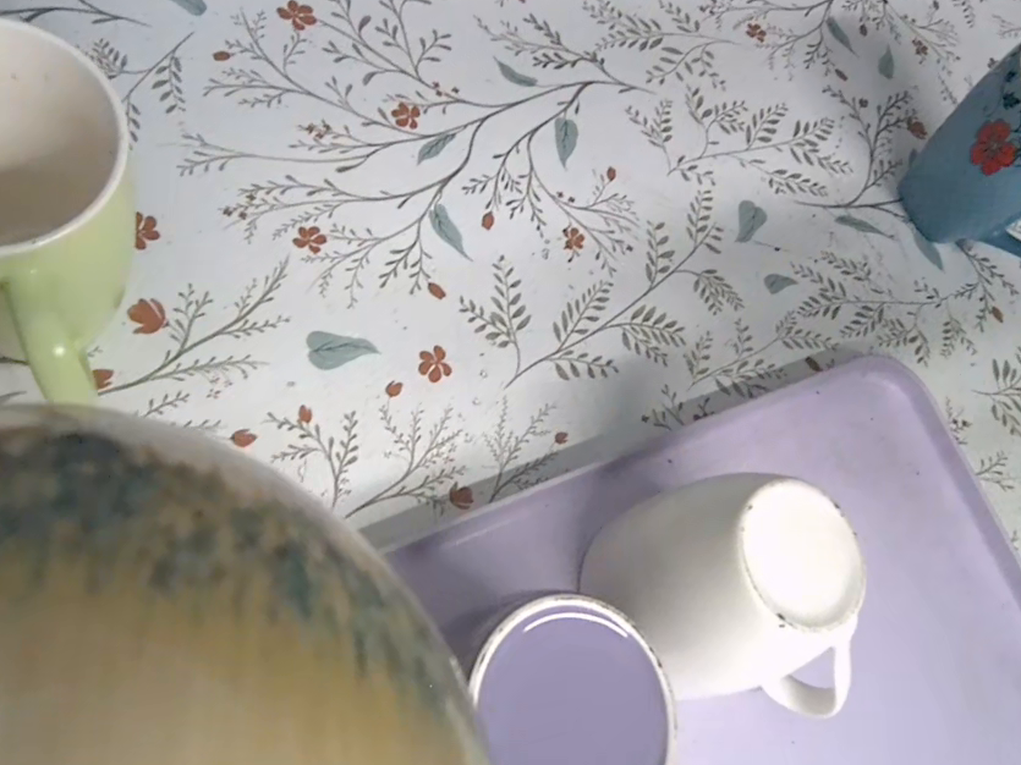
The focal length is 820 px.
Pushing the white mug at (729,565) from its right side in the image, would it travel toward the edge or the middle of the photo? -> the middle
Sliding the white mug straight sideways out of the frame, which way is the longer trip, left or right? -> left
